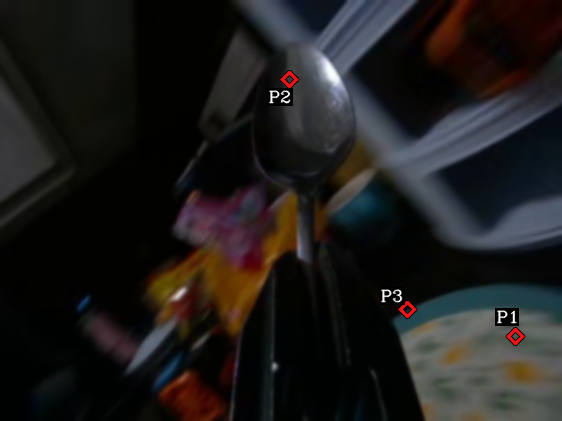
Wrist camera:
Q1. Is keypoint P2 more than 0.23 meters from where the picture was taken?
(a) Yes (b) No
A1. b

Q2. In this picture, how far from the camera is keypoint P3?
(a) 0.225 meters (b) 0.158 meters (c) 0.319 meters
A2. c

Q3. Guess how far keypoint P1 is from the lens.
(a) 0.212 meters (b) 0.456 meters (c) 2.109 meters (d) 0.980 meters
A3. a

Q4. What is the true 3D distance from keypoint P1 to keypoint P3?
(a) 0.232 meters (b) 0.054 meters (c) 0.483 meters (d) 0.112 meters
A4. d

